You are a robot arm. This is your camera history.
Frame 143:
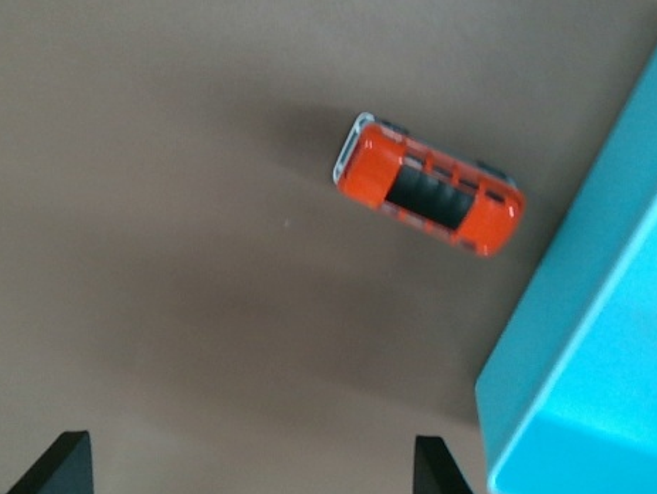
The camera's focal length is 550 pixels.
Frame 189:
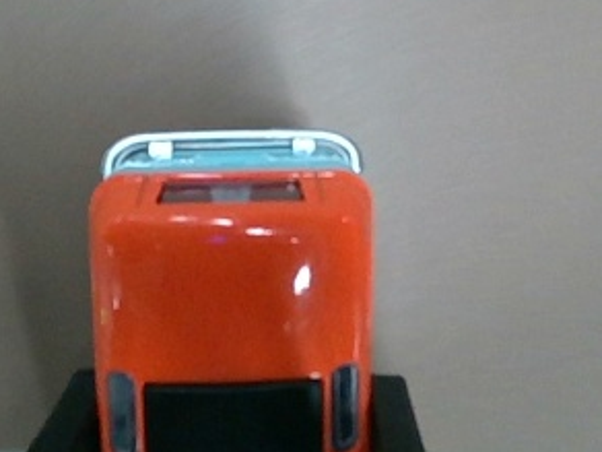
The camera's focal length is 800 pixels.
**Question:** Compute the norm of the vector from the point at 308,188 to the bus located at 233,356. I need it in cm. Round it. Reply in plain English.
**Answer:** As the crow flies, the point at 308,188 to the bus located at 233,356 is 3 cm.

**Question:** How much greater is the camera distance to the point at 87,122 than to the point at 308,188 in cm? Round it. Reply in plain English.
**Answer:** Compared with the point at 308,188, the point at 87,122 is farther from the lens by 5 cm.

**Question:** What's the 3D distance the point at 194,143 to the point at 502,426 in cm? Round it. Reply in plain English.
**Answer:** The estimated distance from the point at 502,426 to the point at 194,143 is 12 cm.

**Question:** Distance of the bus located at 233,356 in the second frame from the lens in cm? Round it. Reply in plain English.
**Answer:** The bus located at 233,356 in the second frame sits 13 cm from the camera.

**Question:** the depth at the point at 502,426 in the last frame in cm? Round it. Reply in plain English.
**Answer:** The point at 502,426 in the last frame appears at a camera distance of 22 cm.

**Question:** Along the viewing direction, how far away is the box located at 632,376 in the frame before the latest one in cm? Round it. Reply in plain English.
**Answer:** From the lens, the box located at 632,376 in the frame before the latest one is about 45 cm away.

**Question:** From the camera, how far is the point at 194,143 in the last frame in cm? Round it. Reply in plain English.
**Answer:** The point at 194,143 in the last frame sits 16 cm from the camera.

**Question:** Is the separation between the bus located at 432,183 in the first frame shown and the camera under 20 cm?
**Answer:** no

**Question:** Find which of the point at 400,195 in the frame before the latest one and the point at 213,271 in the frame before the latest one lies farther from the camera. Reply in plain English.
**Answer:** For the point at 400,195 in the frame before the latest one versus the point at 213,271 in the frame before the latest one, the deeper object is the point at 213,271 in the frame before the latest one.

